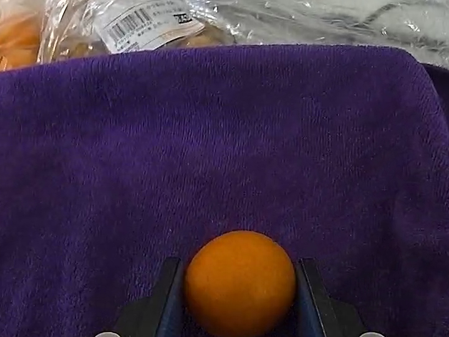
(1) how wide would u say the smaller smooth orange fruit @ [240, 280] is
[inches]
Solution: 1.3 inches
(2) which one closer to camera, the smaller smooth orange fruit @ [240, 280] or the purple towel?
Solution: the smaller smooth orange fruit
